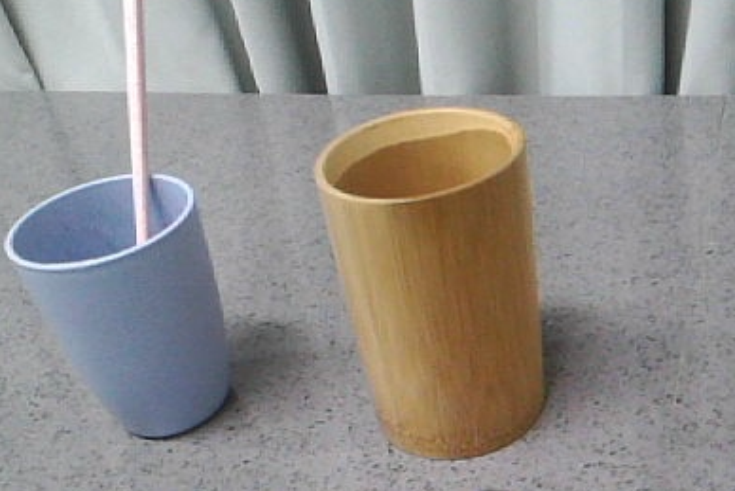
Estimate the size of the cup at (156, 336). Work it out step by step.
Real span ≈ 12.0 cm
Edge pixels: (82, 187), (199, 422)
Apparent span = √((199 − 82)² + (422 − 187)²) = 263 px
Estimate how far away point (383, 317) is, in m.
0.358
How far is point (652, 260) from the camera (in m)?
0.512
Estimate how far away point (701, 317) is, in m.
0.465
